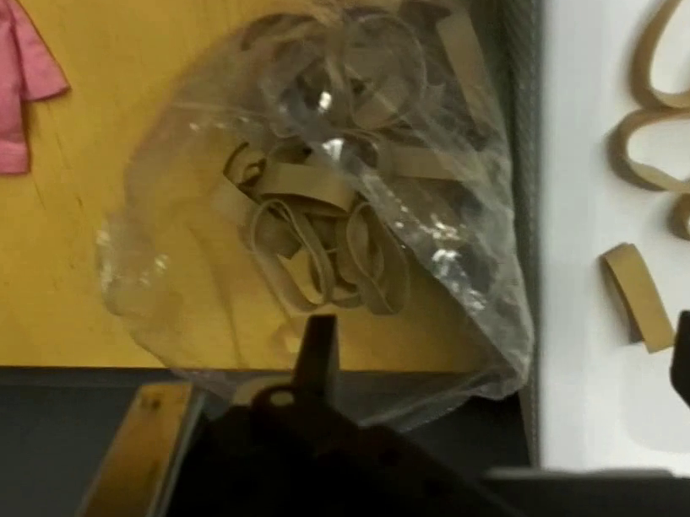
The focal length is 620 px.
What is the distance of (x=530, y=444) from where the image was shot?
34.5 centimetres

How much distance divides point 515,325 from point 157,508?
0.129m

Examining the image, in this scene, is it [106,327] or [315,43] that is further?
[106,327]

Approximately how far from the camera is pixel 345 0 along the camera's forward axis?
0.250 meters

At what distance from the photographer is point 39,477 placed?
0.542 meters

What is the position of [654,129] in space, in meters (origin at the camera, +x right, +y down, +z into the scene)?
(0.118, -0.049, 0.228)

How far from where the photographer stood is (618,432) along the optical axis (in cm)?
30.8

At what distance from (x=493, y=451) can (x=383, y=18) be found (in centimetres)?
35.8

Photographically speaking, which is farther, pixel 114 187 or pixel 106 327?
pixel 106 327

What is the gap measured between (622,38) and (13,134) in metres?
0.405

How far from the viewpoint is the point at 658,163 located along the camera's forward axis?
235 mm

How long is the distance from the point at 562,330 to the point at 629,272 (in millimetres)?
44

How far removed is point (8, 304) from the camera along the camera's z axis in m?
0.551

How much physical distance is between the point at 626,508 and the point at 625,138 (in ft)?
0.593

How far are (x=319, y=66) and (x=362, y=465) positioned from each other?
7.33 inches

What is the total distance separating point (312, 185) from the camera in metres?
0.262

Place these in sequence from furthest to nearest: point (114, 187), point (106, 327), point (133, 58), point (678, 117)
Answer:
point (106, 327)
point (114, 187)
point (133, 58)
point (678, 117)

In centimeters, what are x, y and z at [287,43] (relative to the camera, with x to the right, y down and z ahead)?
(-2.2, -8.4, 24.6)

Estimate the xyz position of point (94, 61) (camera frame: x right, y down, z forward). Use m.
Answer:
(-0.164, -0.130, 0.428)

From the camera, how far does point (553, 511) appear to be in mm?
83

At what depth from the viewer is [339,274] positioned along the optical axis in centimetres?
28.4

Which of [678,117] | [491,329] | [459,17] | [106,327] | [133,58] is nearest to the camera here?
[491,329]
